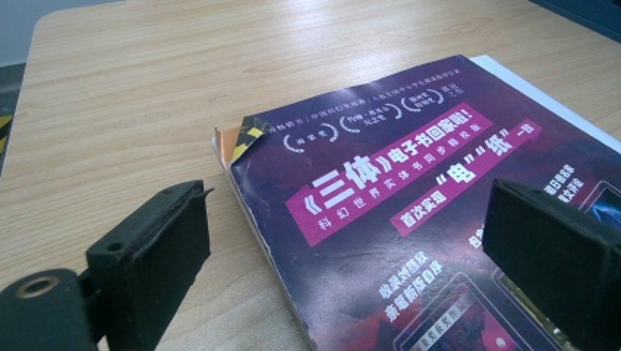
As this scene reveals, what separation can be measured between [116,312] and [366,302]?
3.23 inches

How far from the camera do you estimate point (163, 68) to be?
0.846ft

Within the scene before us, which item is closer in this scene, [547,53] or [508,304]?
[508,304]

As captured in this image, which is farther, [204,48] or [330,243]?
[204,48]

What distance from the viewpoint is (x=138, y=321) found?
0.06 m

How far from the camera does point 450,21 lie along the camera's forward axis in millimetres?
313

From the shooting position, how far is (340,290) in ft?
0.39

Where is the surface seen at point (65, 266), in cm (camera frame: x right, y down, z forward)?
(-11.9, 4.4, 15.3)

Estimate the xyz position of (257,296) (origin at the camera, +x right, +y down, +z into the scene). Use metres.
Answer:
(-0.024, 0.054, 0.143)

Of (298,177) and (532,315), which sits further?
(298,177)

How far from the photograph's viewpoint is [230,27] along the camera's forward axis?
303 millimetres

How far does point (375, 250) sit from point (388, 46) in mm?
215

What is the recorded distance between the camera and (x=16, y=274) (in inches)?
5.85

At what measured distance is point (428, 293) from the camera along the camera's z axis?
11.8cm

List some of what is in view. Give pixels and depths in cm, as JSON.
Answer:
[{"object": "magazine", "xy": [410, 205], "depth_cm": 14.4}]

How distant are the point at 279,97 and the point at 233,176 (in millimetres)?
104

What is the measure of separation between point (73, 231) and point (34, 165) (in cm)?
6.3

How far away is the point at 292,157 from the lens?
0.16 metres
